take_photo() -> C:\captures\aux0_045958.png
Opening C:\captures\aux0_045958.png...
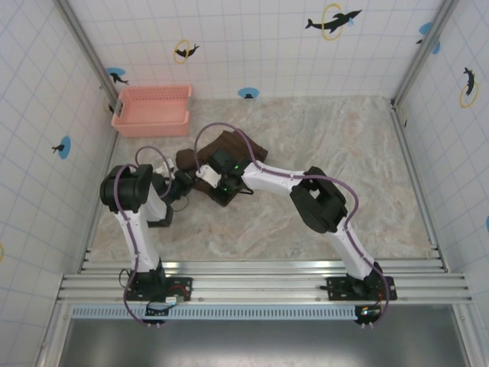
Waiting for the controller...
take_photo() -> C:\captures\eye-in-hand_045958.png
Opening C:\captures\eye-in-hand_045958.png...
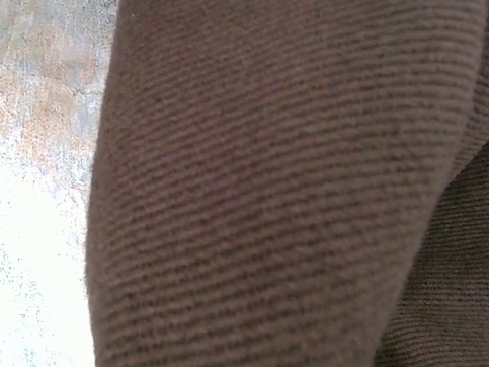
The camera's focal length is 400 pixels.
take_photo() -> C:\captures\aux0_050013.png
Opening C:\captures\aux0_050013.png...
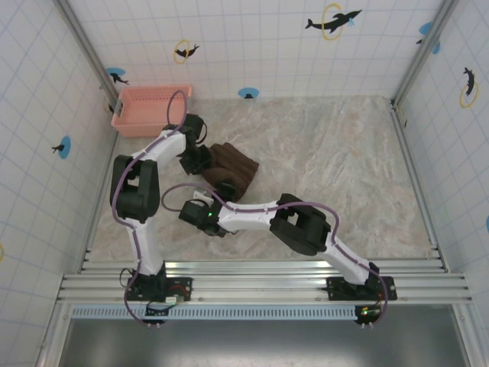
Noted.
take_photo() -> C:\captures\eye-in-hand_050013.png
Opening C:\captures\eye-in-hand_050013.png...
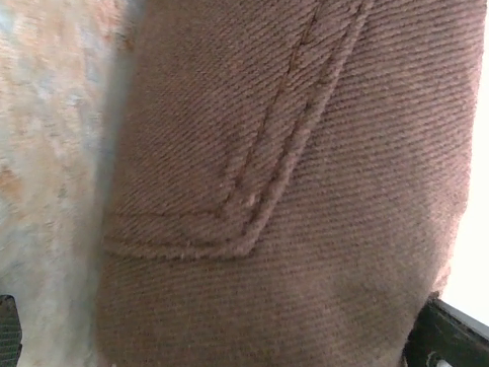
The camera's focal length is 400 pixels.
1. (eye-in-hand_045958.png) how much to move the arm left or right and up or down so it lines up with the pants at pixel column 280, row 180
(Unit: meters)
0.008 m to the right, 0.051 m up
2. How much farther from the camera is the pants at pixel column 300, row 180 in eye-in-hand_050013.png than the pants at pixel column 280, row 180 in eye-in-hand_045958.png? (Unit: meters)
0.027 m
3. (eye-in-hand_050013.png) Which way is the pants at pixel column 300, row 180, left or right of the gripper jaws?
right
